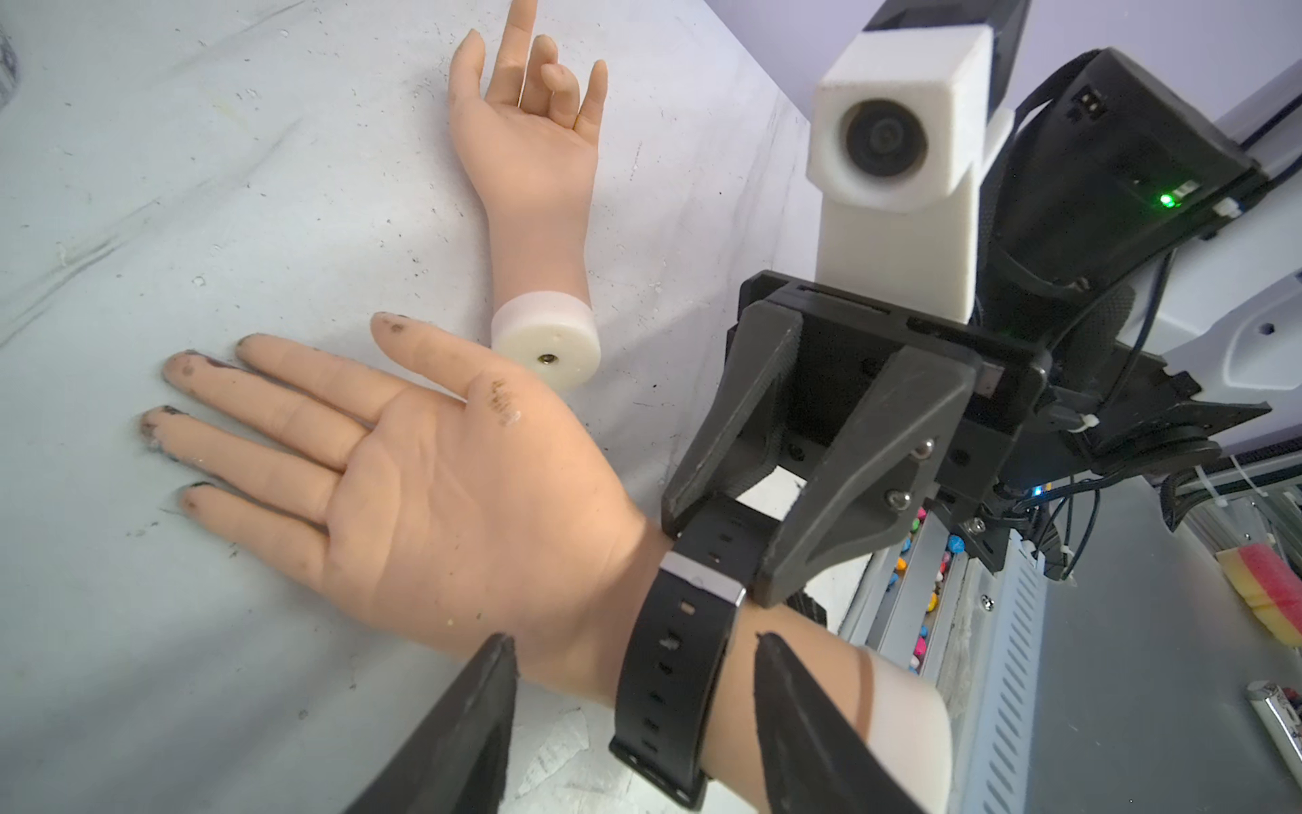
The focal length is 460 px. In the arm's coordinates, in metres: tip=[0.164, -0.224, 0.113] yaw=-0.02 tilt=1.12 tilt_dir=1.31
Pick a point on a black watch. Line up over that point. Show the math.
Black watch: pixel (680, 637)
Going straight down, the gripper lands at: (580, 675)
Offset right in the image ≈ 0.014 m
Offset up in the image ≈ 0.005 m
Image right, in the arm's axes = (cos(yaw), sin(yaw)) = (cos(-0.02), sin(-0.02)) = (1.000, -0.020)
Image up, in the arm's axes = (-sin(yaw), cos(yaw)) = (0.020, 1.000)
Move = offset right · image right + offset up · image up = 0.014 · (1.000, -0.020) + 0.005 · (0.020, 1.000) = (0.014, 0.005) m
Goal = tip + move = (0.164, -0.224) + (0.014, 0.005) = (0.178, -0.219) m
Distance to move = √(0.014² + 0.005²) = 0.015 m
Lined up to begin with (within 0.02 m)? 0.015 < 0.02, so yes
